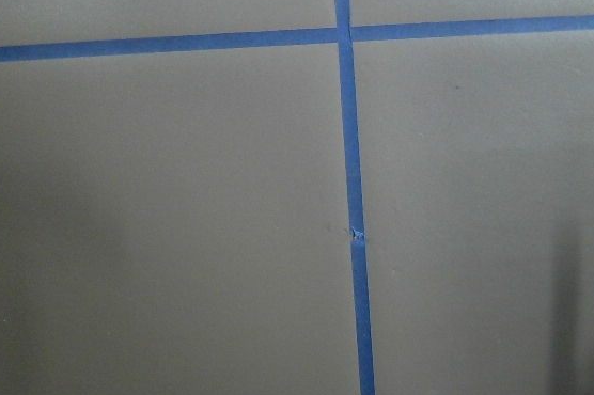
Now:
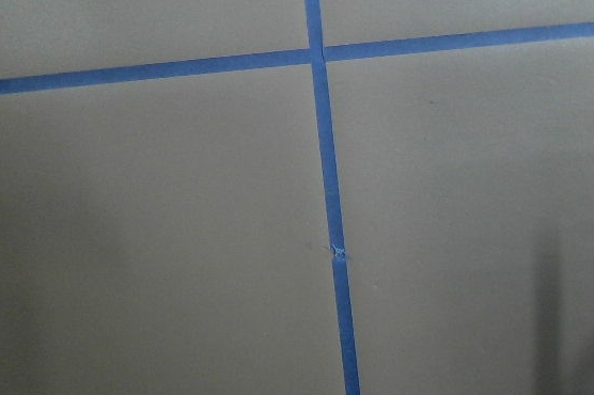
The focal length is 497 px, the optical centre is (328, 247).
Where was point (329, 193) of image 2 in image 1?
[351, 175]
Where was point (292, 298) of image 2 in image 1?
[309, 280]
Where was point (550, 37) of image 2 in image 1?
[578, 27]
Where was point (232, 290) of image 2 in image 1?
[248, 270]
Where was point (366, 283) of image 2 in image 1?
[385, 267]
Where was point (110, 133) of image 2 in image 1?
[130, 105]
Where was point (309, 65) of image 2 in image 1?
[335, 44]
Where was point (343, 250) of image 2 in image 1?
[363, 233]
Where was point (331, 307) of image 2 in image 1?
[348, 291]
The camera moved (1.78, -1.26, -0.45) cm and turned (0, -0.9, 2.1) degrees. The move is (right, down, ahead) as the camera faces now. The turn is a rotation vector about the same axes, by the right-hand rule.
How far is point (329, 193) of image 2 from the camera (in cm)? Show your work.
Match in image 1: (351, 175)
Lens distortion: small
With the camera's turn undone = (351, 175) rotated by (0, 0.9, -2.1) degrees = (356, 174)
Parallax in x = 356 - 329 = 27 px
Pixels from centre = 356 - 328 = 28 px
Depth = (focal length × move right - pixels from centre × move ahead) / parallax = (497 × 1.78 - 28 × (-0.45)) / 27 = (884.66 - (-12.6)) / 27 = 897.26 / 27 = 33.2 cm
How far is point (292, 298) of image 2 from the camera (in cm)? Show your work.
Match in image 1: (309, 280)
Lens distortion: small
With the camera's turn undone = (309, 280) rotated by (0, 0.9, -2.1) degrees = (318, 281)
Parallax in x = 318 - 292 = 26 px
Pixels from centre = 318 - 328 = -10 px
Depth = (focal length × move right - pixels from centre × move ahead) / parallax = (497 × 1.78 - (-10) × (-0.45)) / 26 = (884.66 - 4.5) / 26 = 880.16 / 26 = 33.9 cm
